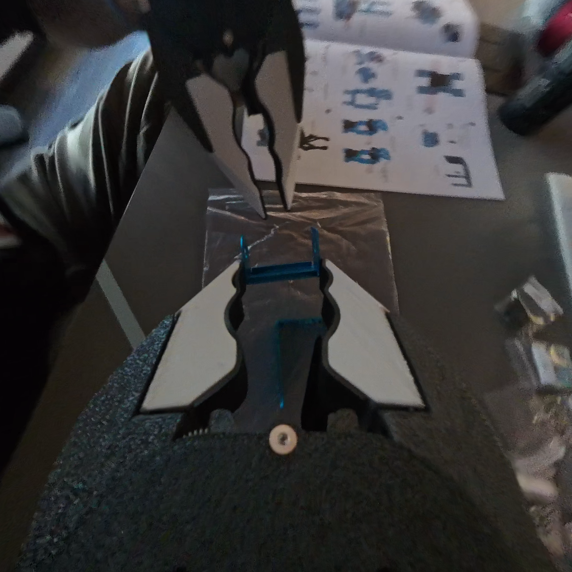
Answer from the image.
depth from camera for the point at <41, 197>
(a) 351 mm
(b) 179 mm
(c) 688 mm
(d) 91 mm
a
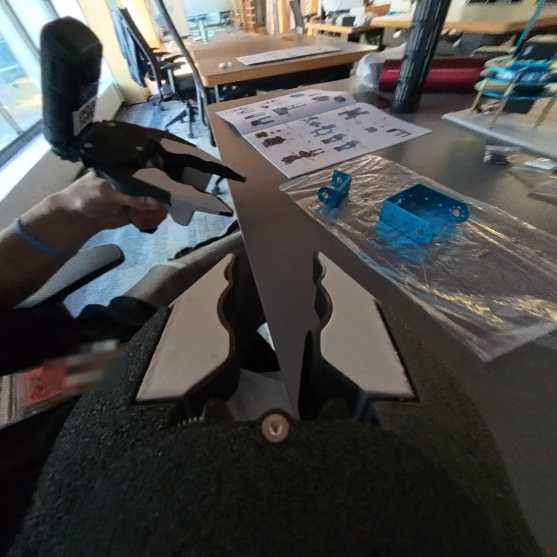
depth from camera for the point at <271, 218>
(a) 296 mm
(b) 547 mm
a
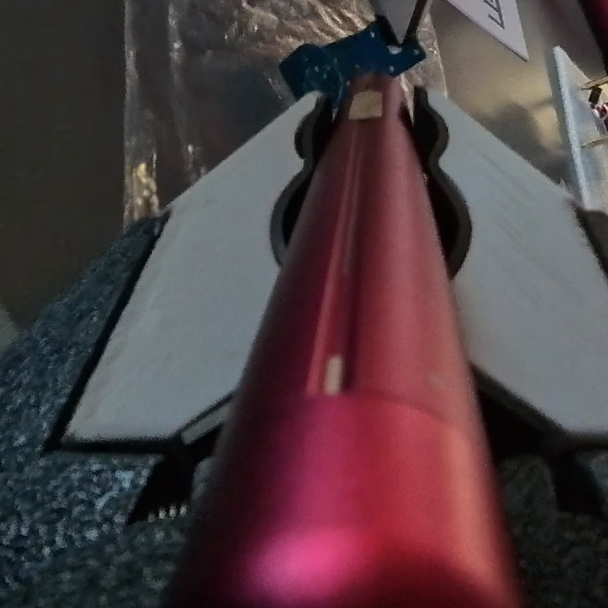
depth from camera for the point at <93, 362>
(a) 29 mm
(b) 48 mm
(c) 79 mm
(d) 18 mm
c
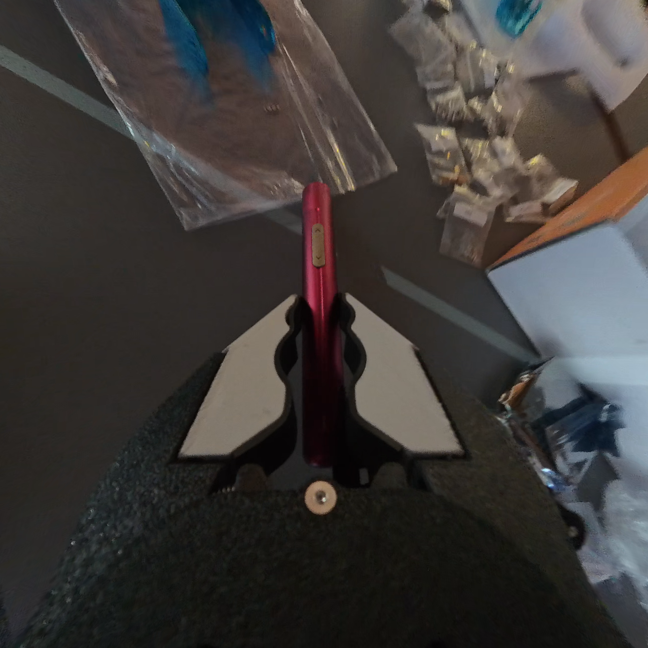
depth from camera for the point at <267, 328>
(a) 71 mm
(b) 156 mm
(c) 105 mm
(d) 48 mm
c
